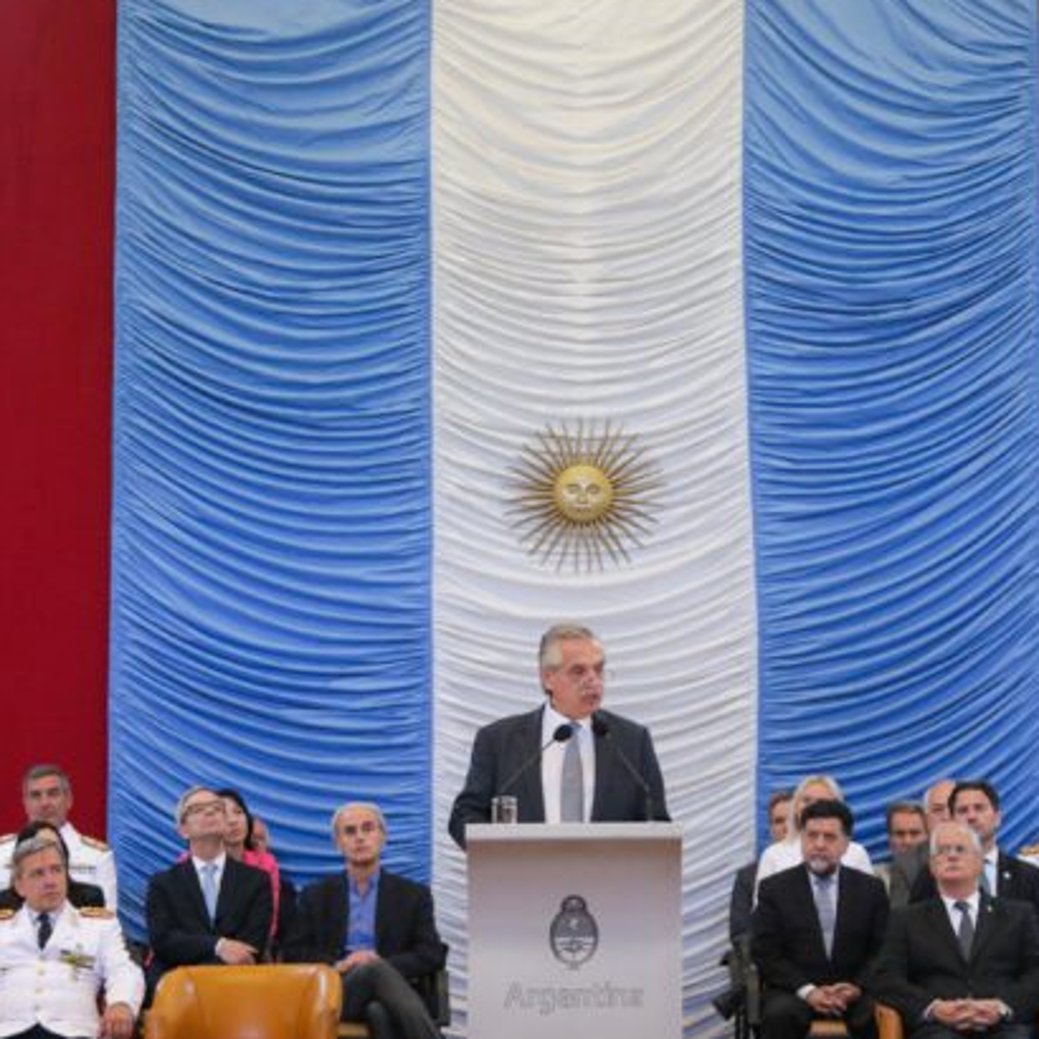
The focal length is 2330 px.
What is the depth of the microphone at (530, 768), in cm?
546.9
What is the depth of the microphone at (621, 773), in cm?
541.4
